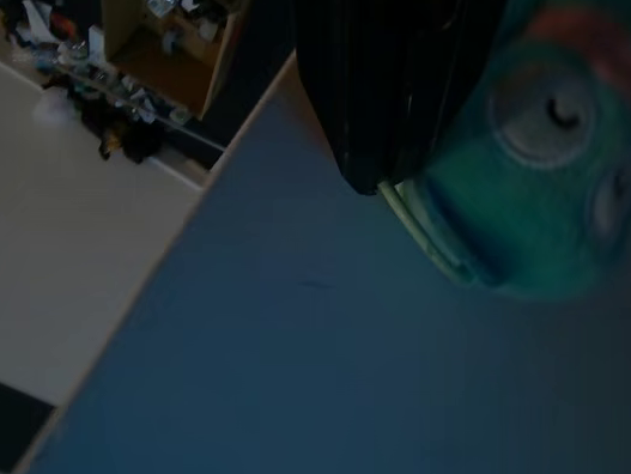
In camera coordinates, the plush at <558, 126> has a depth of 10 cm.
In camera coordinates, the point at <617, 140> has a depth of 10 cm.
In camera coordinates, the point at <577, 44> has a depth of 10 cm.
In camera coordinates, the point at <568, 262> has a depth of 10 cm.
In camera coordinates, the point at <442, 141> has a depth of 10 cm.
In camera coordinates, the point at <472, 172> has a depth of 10 cm.
